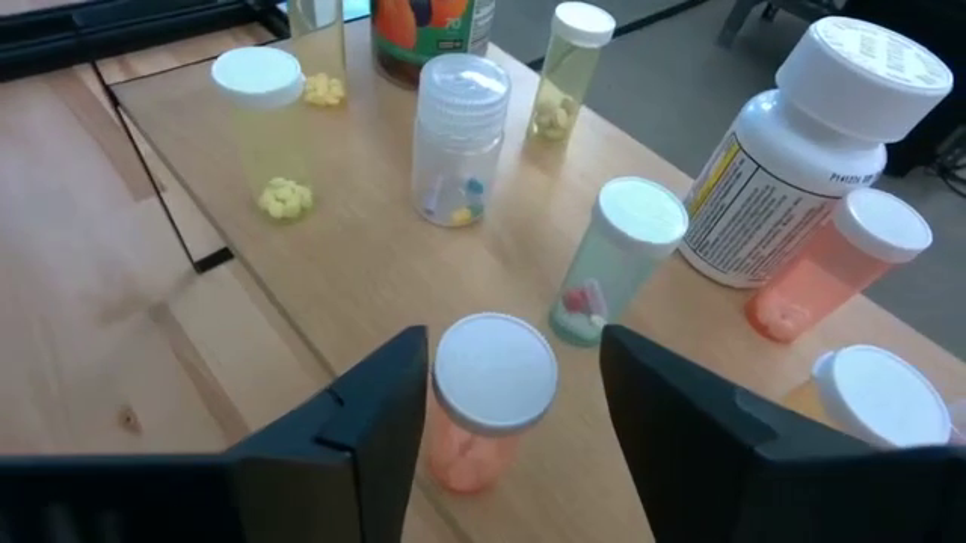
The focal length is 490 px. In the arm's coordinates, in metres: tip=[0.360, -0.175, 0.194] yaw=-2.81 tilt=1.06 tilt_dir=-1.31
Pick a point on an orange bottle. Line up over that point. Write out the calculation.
Orange bottle: pixel (486, 400)
Going straight down, the gripper lands at: (527, 352)
Offset right in the picture: about -0.010 m
Offset up in the picture: about -0.014 m
Picture right, in the arm's axes = (cos(yaw), sin(yaw)) = (cos(-2.81), sin(-2.81)) = (-0.946, -0.326)
Picture up, in the arm's axes = (-sin(yaw), cos(yaw)) = (0.326, -0.946)
Move = offset right * picture right + offset up * picture up = -0.010 * (-0.946, -0.326) + (-0.014) * (0.326, -0.946) = (0.005, 0.017) m
Target = tip + move = (0.360, -0.175) + (0.005, 0.017) = (0.365, -0.158) m
Length of the move = sqrt(0.005^2 + 0.017^2) = 0.018 m
Lined up before the move (within 0.02 m)? 0.018 < 0.02, so yes
